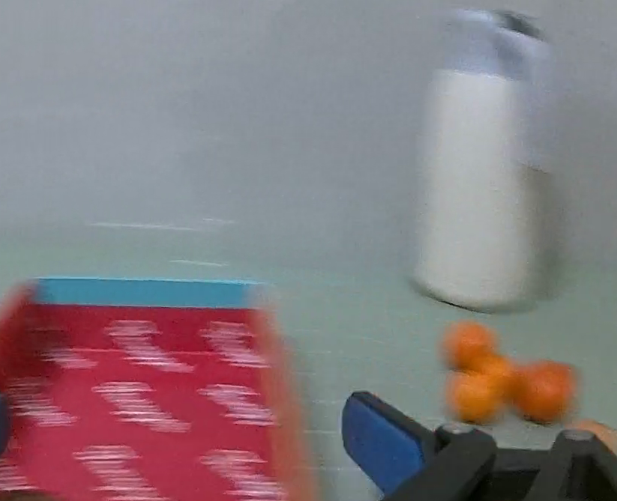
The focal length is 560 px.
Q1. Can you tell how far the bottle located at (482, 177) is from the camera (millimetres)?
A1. Around 455 millimetres.

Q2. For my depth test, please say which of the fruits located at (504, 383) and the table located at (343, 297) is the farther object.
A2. The table.

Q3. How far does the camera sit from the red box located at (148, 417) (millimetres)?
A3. Around 306 millimetres.

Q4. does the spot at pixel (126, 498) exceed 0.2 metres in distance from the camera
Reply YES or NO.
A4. YES.

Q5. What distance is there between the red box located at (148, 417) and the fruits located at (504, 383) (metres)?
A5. Around 0.223 metres.

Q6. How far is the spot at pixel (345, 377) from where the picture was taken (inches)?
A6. Around 14.7 inches.

